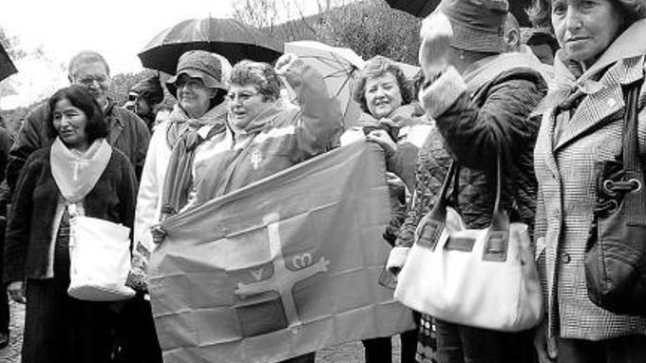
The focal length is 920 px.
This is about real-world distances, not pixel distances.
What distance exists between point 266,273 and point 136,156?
6.52 feet

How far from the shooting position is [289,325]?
450 centimetres

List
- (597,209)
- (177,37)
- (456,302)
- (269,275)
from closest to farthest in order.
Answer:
(597,209) → (456,302) → (269,275) → (177,37)

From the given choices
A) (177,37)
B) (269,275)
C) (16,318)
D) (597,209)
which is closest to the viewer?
(597,209)

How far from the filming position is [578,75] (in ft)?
9.13

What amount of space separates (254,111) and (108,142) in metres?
1.45

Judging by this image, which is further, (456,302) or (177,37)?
(177,37)

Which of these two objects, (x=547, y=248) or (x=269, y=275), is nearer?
(x=547, y=248)

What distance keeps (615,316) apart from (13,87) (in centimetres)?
687

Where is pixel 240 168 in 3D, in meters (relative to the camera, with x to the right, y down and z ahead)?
(-0.42, -0.07, 4.77)

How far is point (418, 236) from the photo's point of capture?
3.12 meters

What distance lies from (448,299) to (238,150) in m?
2.21

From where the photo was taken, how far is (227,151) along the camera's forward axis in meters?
4.94

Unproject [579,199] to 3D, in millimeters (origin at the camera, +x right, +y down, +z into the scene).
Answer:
(716, 49, 2556)

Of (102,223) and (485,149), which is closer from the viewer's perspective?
(485,149)

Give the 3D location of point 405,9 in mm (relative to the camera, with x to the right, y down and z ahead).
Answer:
(582, -1215, 6522)

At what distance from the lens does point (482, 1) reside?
127 inches

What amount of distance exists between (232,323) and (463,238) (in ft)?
6.27

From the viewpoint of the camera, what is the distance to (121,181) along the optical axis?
5308mm

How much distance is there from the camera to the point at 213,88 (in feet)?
18.5

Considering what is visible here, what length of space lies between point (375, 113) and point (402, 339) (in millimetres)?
1284

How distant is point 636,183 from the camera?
235 cm

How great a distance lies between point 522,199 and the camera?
308cm
